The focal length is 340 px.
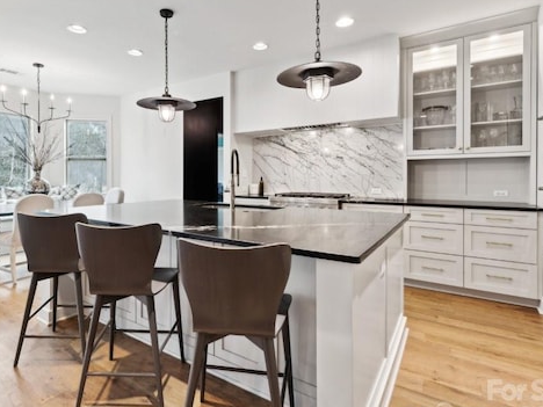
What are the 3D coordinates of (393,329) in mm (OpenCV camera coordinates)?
(754, 793, 2254)

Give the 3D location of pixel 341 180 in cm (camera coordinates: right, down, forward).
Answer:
(90, -31, 462)

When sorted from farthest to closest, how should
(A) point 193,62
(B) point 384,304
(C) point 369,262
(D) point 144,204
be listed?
(A) point 193,62, (D) point 144,204, (B) point 384,304, (C) point 369,262

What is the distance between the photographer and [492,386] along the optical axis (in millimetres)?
2032

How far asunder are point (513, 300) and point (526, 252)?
47 centimetres

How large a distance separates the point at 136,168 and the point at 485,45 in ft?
17.6

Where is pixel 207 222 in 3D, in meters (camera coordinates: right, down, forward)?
(-0.40, 0.11, 2.05)

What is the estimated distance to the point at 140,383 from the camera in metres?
1.86

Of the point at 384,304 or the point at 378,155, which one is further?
the point at 378,155

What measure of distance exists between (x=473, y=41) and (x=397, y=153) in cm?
131

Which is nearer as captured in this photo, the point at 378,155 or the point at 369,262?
the point at 369,262

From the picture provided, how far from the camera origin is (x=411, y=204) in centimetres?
366

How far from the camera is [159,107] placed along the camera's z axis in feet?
9.44

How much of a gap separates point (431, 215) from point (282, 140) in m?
2.30

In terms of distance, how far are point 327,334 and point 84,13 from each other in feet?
11.2

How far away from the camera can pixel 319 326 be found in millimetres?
1344

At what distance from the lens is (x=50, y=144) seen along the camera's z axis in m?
5.85

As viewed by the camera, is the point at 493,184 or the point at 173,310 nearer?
the point at 173,310

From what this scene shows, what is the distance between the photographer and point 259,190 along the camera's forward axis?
4.97 metres

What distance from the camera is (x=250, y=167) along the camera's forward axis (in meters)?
5.26

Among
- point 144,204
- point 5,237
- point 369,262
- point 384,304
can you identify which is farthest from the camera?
point 5,237

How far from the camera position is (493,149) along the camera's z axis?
141 inches

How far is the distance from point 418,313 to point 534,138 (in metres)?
1.96
